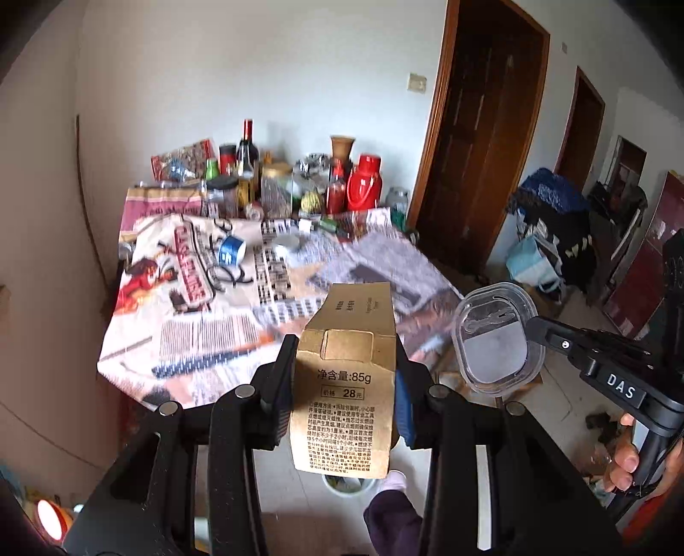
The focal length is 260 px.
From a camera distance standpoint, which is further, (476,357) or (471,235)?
(471,235)

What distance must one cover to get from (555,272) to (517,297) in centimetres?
143.8

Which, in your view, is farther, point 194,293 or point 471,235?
point 471,235

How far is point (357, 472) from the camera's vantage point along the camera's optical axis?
0.08 metres

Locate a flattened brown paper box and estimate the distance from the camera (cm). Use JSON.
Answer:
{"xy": [349, 385], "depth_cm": 9.1}

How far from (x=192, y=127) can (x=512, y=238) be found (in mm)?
2005

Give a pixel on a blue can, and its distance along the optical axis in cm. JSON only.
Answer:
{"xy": [231, 252], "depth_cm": 52.7}

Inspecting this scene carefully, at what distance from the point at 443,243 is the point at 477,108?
1.16m

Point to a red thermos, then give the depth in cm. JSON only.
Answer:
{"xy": [364, 183], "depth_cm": 74.5}

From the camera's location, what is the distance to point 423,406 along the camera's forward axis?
0.242 feet

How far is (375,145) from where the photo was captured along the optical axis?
1025 mm

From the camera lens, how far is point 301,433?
9.0 centimetres

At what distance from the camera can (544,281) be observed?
46.93 inches

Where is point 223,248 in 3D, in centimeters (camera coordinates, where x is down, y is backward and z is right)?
(-5.8, -52.1, -25.5)

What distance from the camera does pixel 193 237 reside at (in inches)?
23.25

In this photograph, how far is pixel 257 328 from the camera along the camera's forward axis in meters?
0.44

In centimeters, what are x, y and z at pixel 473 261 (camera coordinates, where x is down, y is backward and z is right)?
(-11.0, -190.6, 104.3)

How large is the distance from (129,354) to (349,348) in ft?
1.53

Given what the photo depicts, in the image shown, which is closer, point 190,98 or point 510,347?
point 510,347

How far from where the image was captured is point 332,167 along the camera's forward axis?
772 millimetres
